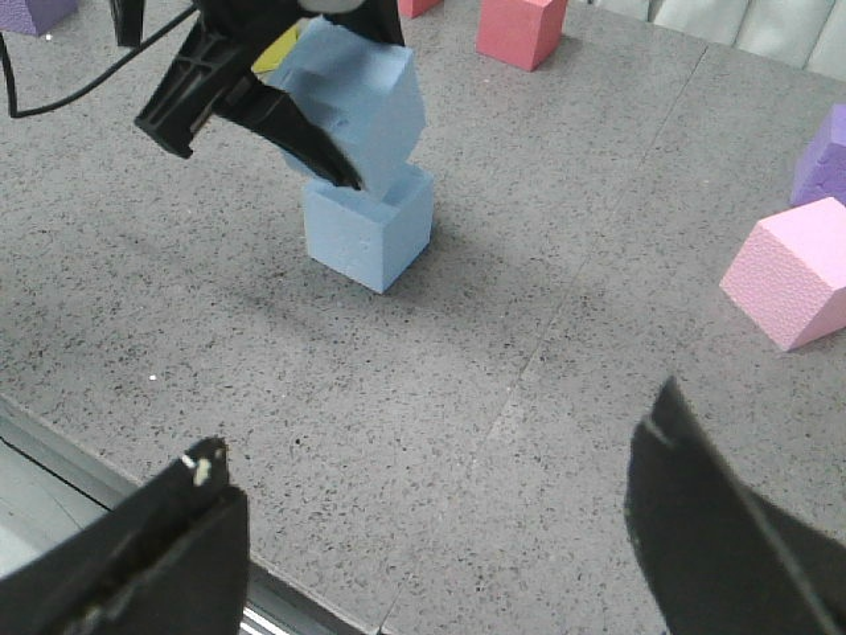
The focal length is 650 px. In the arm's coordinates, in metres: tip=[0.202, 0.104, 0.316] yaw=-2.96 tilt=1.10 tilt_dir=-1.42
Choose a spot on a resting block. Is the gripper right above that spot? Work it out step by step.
Resting block: pixel (785, 278)
Spot straight below the gripper: below the picture
Gap right in the picture: about 0.221 m
Gap up in the picture: about 0.216 m
Picture right, in the arm's axes = (cos(yaw), sin(yaw)) = (cos(-2.96), sin(-2.96)) = (-0.984, -0.181)
Picture up, in the arm's axes = (-sin(yaw), cos(yaw)) = (0.181, -0.984)
Move = gap right * picture right + gap up * picture up = 0.221 * (-0.984, -0.181) + 0.216 * (0.181, -0.984) = (-0.178, -0.253) m
Target = tip + move = (0.202, 0.104) + (-0.178, -0.253) = (0.024, -0.149) m
Length of the move = sqrt((-0.178)^2 + (-0.253)^2) = 0.309 m
Lined up (within 0.02 m)? 0.309 >= 0.02, so no
